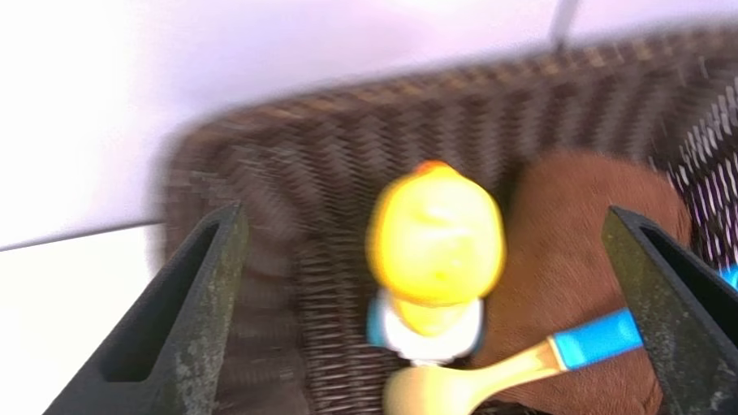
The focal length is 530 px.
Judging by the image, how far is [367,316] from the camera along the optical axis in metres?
0.29

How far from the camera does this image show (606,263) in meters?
0.23

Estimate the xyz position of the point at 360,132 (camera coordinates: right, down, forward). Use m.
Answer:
(-0.004, -0.035, 0.250)

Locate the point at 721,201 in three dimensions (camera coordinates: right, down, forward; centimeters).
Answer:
(18.6, -0.3, 27.0)

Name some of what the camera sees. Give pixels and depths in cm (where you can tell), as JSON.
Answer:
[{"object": "rolled brown towel", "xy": [579, 268], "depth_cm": 23.0}, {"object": "blue-handled spatula", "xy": [498, 374], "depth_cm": 21.7}, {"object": "yellow duck toy", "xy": [435, 252]}]

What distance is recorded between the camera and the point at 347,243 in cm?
31.1

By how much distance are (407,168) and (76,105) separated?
0.16 metres

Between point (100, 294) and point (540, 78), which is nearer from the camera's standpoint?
point (540, 78)

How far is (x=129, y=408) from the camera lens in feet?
0.23

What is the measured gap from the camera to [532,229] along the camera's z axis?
255 mm

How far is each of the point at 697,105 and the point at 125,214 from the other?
0.34 meters

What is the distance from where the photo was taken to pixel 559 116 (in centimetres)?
25.8

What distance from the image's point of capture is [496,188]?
12.02 inches

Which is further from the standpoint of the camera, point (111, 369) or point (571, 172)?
point (571, 172)

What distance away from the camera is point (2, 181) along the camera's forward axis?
11.38 inches

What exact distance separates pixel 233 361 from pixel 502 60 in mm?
185

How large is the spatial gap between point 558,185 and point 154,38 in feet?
0.63

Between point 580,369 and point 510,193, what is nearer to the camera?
point 580,369
